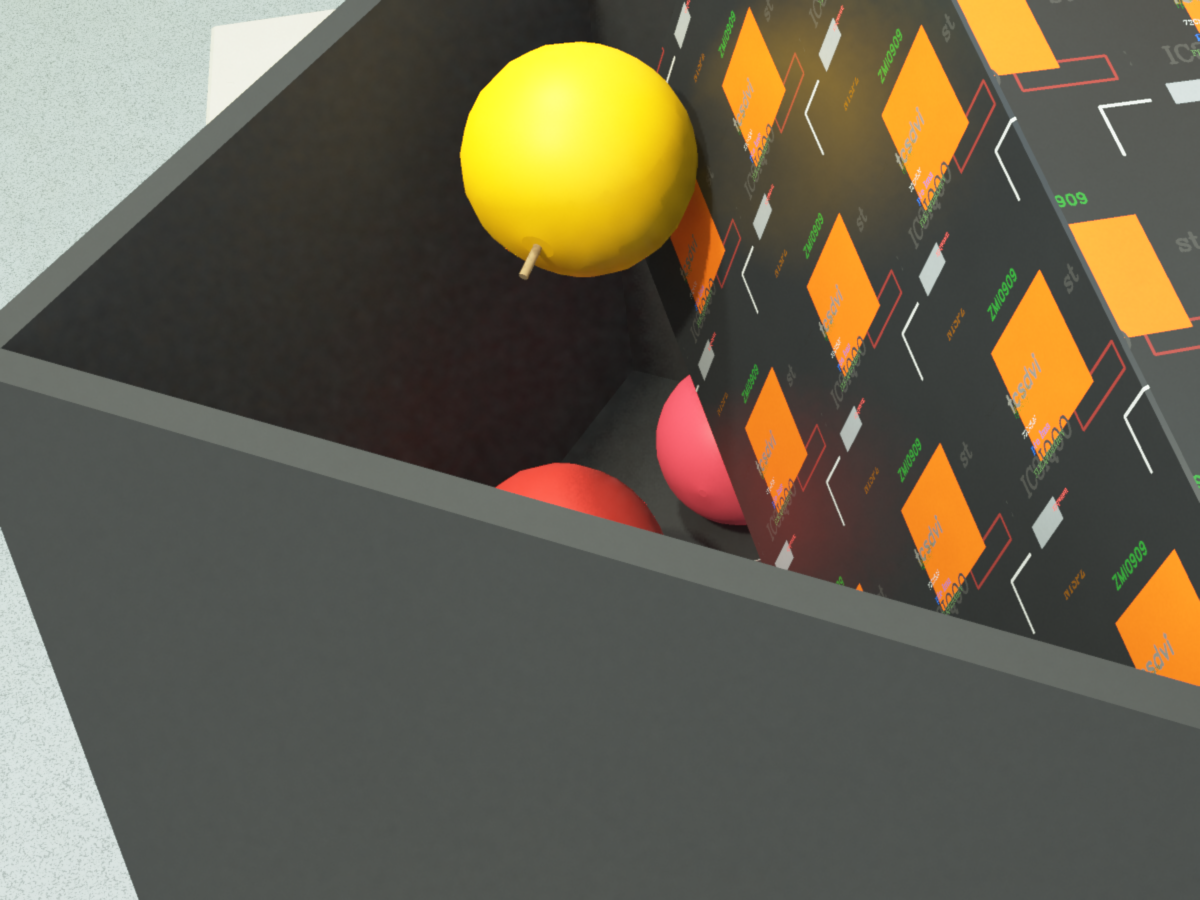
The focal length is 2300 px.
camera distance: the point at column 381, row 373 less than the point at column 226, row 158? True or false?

False.

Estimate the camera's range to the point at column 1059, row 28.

About 49.2 centimeters.

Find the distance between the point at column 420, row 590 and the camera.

About 50.5 centimeters.

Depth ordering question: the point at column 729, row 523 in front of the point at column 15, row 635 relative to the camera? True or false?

True.

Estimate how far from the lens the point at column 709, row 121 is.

About 63.2 centimeters.

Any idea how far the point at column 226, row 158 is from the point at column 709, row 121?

About 13.2 centimeters.

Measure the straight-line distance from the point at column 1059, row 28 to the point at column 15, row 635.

About 165.2 centimeters.

